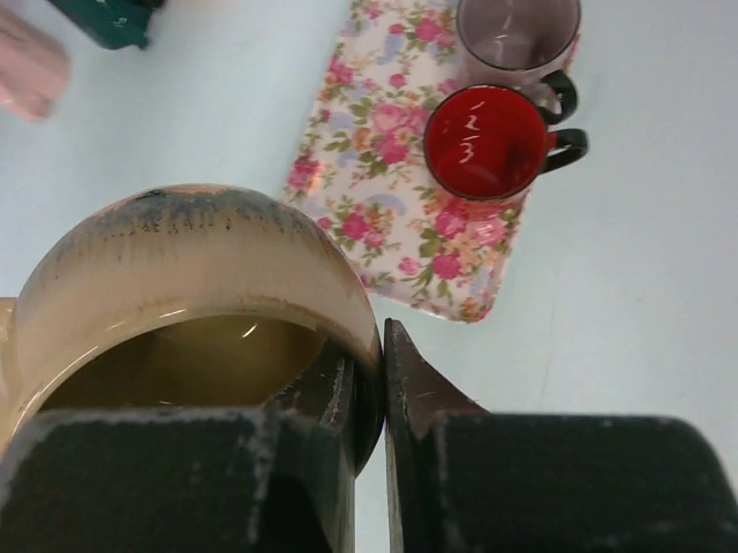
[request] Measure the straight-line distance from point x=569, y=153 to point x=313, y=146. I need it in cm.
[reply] Somewhere around 22.9 cm.
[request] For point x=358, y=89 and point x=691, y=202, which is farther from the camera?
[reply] Point x=358, y=89, I'd say.
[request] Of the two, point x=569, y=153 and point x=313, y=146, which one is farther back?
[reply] Point x=313, y=146 is the farther one.
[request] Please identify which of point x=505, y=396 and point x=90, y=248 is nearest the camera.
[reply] It's point x=90, y=248.
